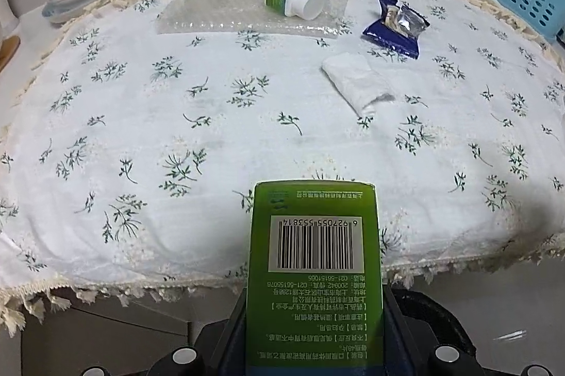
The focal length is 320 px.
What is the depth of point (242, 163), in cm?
24.2
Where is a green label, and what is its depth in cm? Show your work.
Pixel: (315, 292)
Opposite edges: (248, 281), (380, 281)
Apparent span = 380 - 248 = 132 px
Real span: about 4.6 cm
Depth = focal length * real span / apparent span = 320 * 4.6 / 132 = 11.2 cm
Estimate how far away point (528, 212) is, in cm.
24.9
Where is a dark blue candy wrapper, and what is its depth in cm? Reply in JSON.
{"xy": [413, 23], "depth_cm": 32.9}
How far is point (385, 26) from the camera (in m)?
0.309
